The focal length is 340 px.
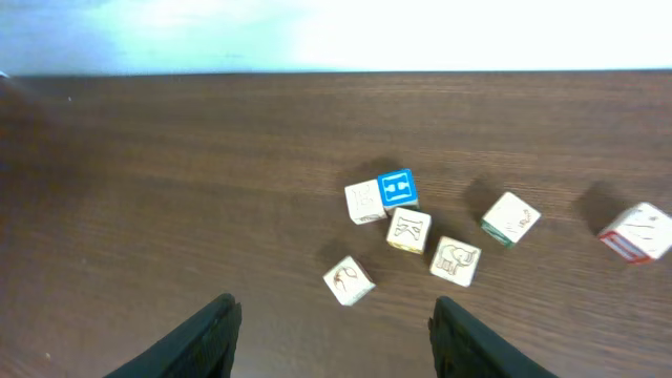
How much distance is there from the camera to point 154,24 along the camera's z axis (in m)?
0.391

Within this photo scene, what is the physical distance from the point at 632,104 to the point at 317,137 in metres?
0.295

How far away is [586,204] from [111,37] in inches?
22.04

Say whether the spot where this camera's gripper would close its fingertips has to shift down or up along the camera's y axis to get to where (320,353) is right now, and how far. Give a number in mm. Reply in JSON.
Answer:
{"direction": "down", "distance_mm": 114}

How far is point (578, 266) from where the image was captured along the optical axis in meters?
0.271

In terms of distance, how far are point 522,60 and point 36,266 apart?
2.043 feet

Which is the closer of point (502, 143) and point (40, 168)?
point (502, 143)

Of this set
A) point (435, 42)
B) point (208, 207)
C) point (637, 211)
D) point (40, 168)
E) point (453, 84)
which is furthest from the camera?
point (40, 168)

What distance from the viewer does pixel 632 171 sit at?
0.927 ft

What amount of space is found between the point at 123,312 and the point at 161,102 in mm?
275

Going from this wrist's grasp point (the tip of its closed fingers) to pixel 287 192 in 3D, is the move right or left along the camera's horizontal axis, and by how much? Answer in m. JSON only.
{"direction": "left", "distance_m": 0.049}

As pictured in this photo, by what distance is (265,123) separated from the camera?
40.8cm

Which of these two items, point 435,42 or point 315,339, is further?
point 435,42

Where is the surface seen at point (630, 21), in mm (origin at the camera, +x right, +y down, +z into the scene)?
(235, -132, 267)

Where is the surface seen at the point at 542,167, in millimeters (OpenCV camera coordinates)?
(188, -18, 304)

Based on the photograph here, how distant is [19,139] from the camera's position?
539 mm

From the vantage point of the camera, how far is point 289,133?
39.3 centimetres

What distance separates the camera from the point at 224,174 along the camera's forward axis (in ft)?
1.313

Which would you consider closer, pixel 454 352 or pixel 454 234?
pixel 454 352

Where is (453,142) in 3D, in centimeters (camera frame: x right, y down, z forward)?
(11.8, -4.5, 33.5)

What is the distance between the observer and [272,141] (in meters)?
0.397

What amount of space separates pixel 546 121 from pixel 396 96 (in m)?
0.146

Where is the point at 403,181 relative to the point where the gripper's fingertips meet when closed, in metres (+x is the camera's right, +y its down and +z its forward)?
(0.063, -0.041, 0.208)

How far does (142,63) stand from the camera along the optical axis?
480 millimetres

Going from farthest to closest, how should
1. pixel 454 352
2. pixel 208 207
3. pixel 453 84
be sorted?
pixel 208 207 → pixel 453 84 → pixel 454 352

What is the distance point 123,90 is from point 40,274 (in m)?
0.273

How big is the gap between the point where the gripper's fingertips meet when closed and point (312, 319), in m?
0.239
